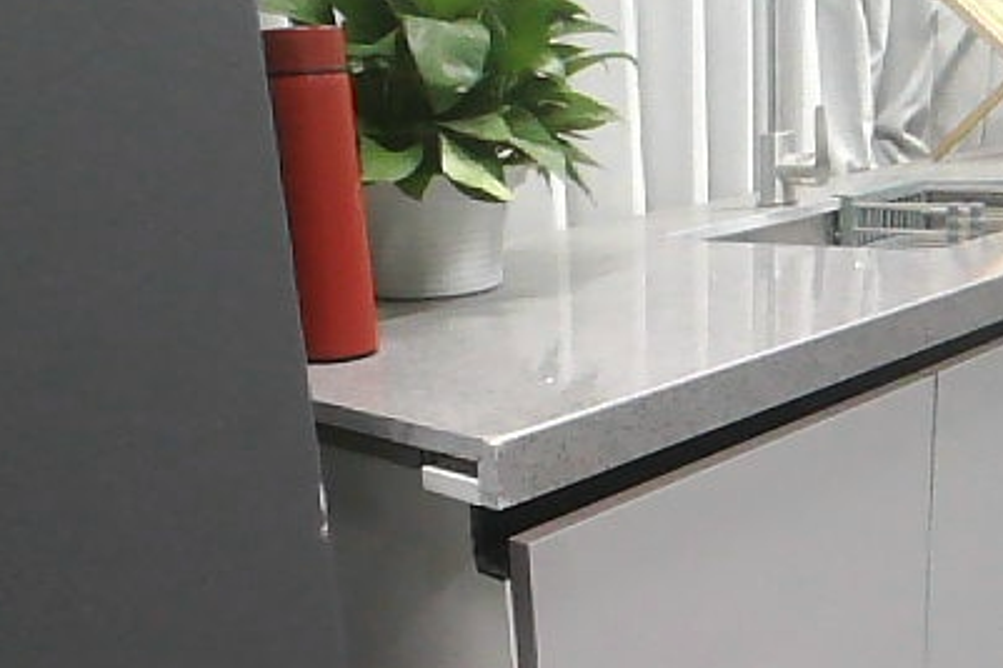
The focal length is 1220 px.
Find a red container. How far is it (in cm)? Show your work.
Location: (306, 56)
Endpoints: (303, 28), (347, 358)
Span in the image = √((347 - 303)² + (358 - 28)²) = 333 px
Actual span ≈ 22.8 cm
Depth = focal length · actual span / span in the image = 1220 · 22.8 / 333 = 83.5 cm
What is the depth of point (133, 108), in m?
0.477
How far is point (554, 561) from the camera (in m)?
0.733
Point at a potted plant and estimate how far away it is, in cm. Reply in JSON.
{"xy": [466, 53], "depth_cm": 99.5}
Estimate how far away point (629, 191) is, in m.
1.677
